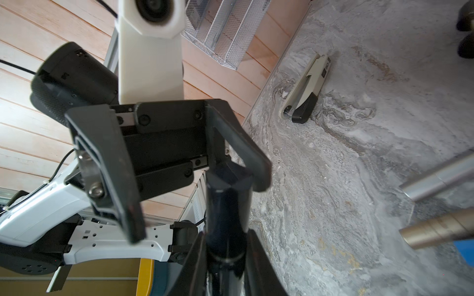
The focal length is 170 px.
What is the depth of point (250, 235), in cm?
8.6
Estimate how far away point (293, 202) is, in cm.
33.3
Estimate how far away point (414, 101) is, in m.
0.230
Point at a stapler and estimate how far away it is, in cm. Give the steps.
Pixel: (298, 105)
Opposite edges: (296, 82), (317, 94)
Span in the image = sqrt((317 - 296)^2 + (94 - 82)^2) = 24 px
Actual span: about 5.6 cm
Depth = focal length * actual span / span in the image = 170 * 5.6 / 24 = 39.7 cm
